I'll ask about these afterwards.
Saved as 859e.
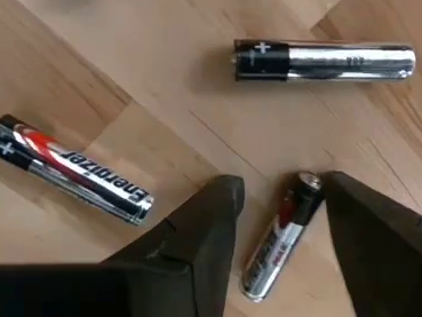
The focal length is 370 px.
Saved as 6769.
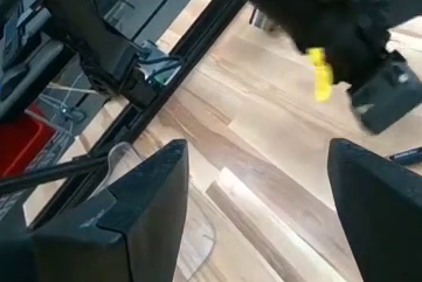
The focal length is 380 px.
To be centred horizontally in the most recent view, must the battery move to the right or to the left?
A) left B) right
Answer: A) left
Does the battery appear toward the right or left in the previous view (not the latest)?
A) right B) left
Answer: B) left
